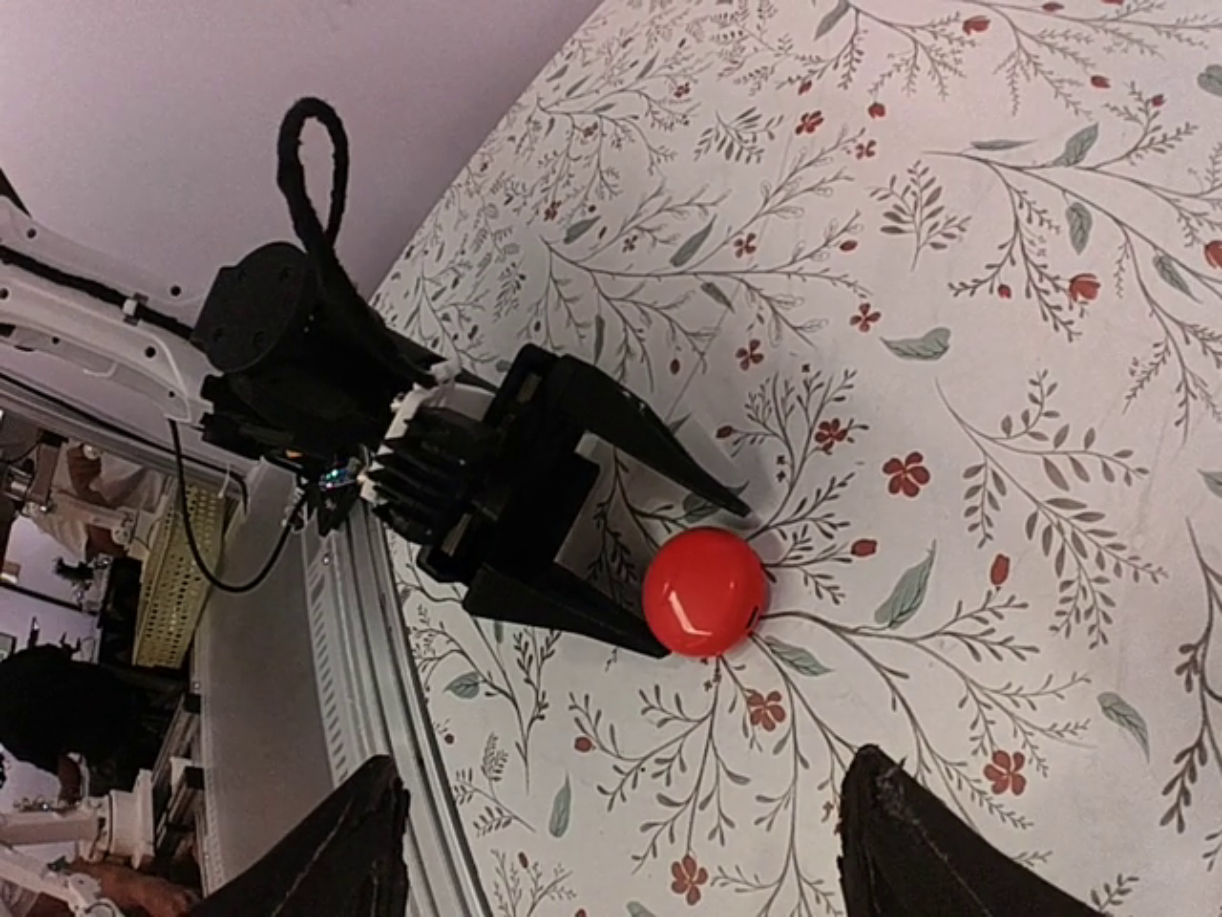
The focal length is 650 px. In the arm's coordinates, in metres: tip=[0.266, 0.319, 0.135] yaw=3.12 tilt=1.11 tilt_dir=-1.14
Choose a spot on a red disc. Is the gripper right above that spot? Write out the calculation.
Red disc: pixel (707, 583)
Where the gripper would land: (891, 759)
Offset right in the picture: about -0.051 m
Offset up in the picture: about 0.068 m
Picture right, in the arm's axes = (cos(yaw), sin(yaw)) = (cos(3.12), sin(3.12)) = (-1.000, 0.022)
Picture up, in the arm's axes = (-sin(yaw), cos(yaw)) = (-0.022, -1.000)
Move = offset right * picture right + offset up * picture up = -0.051 * (-1.000, 0.022) + 0.068 * (-0.022, -1.000) = (0.050, -0.069) m
New position = tip + move = (0.266, 0.319) + (0.050, -0.069) = (0.316, 0.250) m
Distance to move = sqrt(0.050^2 + (-0.069)^2) = 0.085 m
Lined up (within 0.02 m)? 0.085 >= 0.02, so no
